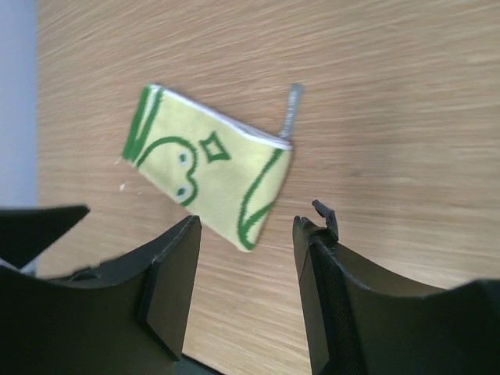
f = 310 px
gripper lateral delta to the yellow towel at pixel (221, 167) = left: 1.2 inches
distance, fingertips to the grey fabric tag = 7.9 inches
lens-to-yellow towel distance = 13.6 inches
